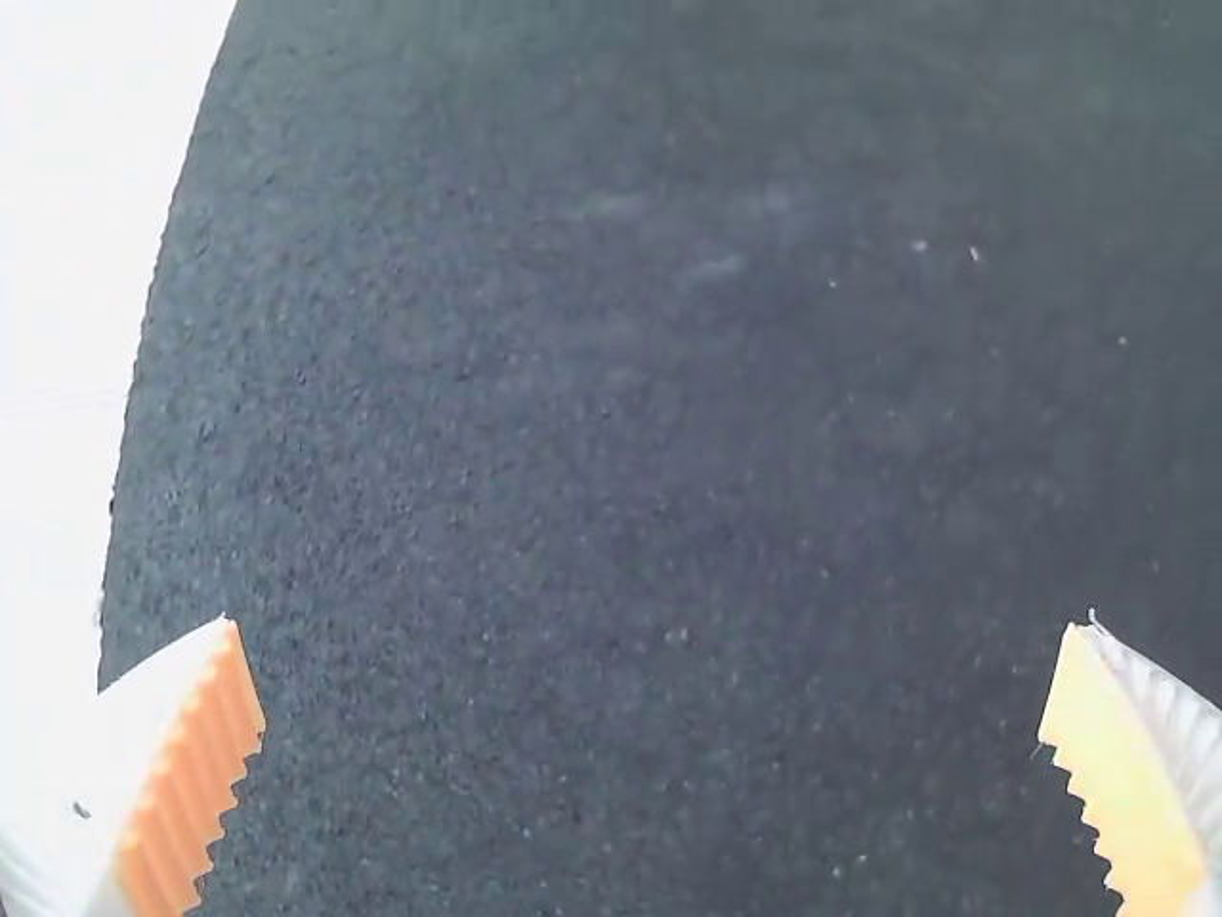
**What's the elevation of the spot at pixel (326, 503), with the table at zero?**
0cm.

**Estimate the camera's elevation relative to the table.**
30cm.

